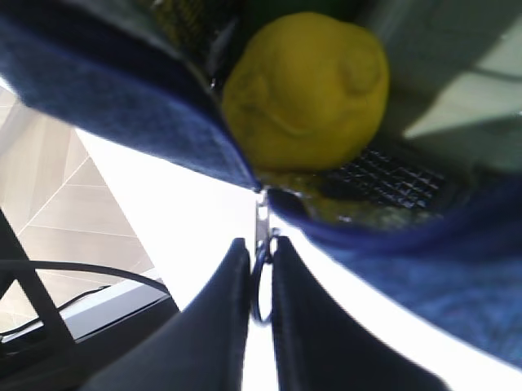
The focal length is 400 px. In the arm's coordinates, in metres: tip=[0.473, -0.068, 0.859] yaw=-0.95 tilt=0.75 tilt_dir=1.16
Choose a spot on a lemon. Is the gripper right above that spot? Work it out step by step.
Lemon: pixel (303, 90)
Going straight down, the gripper lands at: (336, 262)
Offset right in the image ~ 0.016 m, after correcting for the viewing angle (in raw pixels, the point is left of the landing spot)
Offset up in the image ~ 0.054 m
Image right, in the arm's axes = (cos(yaw), sin(yaw)) = (cos(-0.95), sin(-0.95)) = (0.582, -0.813)
Image up, in the arm's axes = (-sin(yaw), cos(yaw)) = (0.813, 0.582)
Move = offset right * image right + offset up * image up = 0.016 * (0.582, -0.813) + 0.054 * (0.813, 0.582) = (0.053, 0.018) m
Target = tip + move = (0.473, -0.068) + (0.053, 0.018) = (0.526, -0.050) m
Distance to move = sqrt(0.053**2 + 0.018**2) = 0.056 m
Lined up (within 0.02 m)? 0.056 >= 0.02, so no
